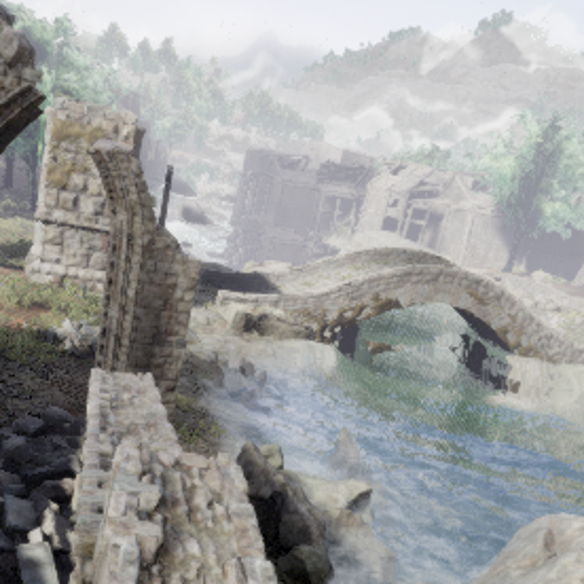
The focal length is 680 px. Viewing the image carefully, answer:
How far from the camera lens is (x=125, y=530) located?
344cm

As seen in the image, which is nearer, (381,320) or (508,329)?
(508,329)

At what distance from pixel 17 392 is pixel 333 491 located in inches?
266

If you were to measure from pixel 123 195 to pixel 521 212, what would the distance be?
156 feet

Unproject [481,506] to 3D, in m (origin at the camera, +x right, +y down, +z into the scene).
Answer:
(5.28, 6.02, 18.20)

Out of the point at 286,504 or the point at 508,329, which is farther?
the point at 508,329

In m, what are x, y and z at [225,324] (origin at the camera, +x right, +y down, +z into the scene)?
(-2.45, 1.34, 25.19)

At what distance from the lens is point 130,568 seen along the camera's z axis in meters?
3.09

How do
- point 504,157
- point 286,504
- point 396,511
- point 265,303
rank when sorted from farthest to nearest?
point 504,157
point 265,303
point 396,511
point 286,504

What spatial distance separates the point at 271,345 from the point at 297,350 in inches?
39.8

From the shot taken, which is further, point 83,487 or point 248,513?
point 83,487

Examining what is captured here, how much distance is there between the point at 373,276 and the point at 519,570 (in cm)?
1819

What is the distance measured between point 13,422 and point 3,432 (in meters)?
0.72

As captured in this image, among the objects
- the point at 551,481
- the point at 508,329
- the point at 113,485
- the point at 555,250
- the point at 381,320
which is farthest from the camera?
the point at 555,250

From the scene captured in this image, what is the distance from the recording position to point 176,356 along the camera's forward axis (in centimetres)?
1445

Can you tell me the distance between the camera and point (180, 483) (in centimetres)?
431

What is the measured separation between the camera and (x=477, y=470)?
21535 millimetres

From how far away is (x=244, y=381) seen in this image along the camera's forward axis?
822 inches

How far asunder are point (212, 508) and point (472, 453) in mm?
20497

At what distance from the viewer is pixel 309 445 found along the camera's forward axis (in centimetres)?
1895

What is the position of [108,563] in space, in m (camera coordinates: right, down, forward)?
(-0.87, 1.31, 3.13)

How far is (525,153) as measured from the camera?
51.2 metres

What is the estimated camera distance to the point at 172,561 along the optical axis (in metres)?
3.36
